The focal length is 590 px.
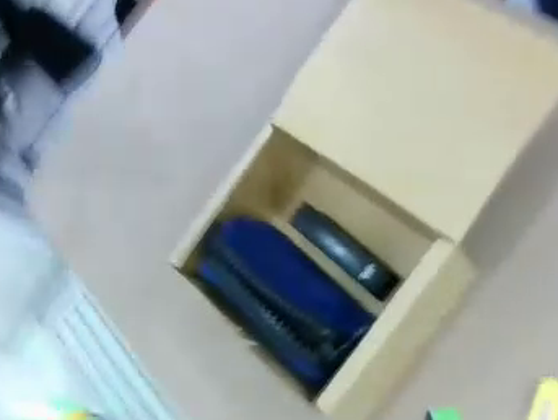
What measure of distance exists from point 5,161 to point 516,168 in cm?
286.6

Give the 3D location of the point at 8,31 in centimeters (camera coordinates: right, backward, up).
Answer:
(-89.8, -178.4, 61.6)

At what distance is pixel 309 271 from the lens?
576 mm

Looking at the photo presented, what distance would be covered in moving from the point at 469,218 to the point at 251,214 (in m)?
0.255

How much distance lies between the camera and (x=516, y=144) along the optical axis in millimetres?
454

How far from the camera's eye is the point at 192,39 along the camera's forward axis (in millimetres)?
845

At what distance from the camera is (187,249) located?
596mm

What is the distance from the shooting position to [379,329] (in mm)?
462

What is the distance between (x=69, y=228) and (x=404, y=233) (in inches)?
20.41

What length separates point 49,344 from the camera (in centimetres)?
97.4

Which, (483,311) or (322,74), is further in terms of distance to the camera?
(322,74)

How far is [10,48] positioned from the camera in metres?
1.831

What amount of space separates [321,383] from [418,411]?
9.9 cm

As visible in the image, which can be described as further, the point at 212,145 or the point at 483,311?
the point at 212,145

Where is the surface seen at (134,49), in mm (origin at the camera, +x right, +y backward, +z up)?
(-232, -917, 263)

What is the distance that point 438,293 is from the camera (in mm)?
486

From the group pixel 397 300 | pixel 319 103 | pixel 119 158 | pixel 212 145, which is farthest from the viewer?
pixel 119 158
